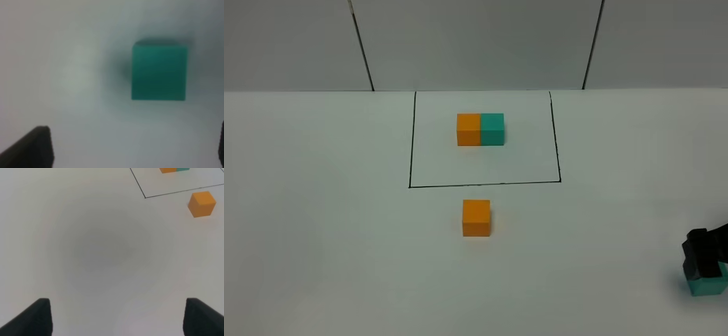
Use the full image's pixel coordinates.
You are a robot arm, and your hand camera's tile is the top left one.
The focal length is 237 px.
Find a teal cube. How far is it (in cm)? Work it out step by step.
Position in the image: (159, 71)
Endpoints: (132, 70), (186, 71)
Size in the image = sqrt((186 - 132)^2 + (71 - 70)^2) = 54 px
Real size ≈ 3.9 cm
Depth = focal length * real size / size in the image = 237 * 3.9 / 54 = 17.1 cm
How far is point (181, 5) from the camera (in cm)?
19.8
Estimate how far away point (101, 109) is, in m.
0.212
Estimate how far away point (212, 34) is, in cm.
19.9
